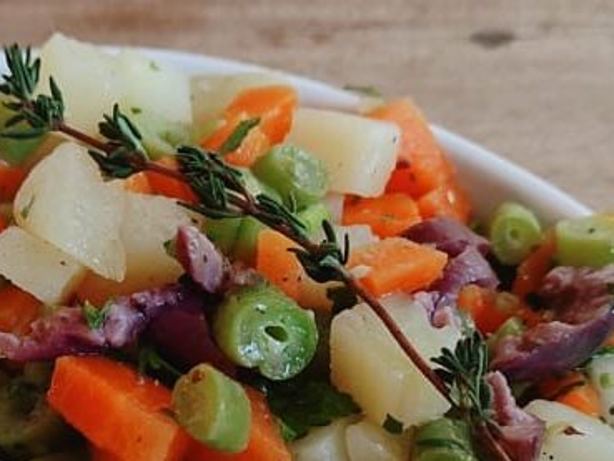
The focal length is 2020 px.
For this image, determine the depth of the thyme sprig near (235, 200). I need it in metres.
0.282 m
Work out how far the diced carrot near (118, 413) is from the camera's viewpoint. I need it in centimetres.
27.9 cm
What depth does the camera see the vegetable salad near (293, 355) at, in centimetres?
28.6 cm
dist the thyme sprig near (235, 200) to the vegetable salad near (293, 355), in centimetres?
2.3 cm
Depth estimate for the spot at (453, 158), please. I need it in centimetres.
34.6 cm
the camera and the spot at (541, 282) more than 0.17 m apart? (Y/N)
Y
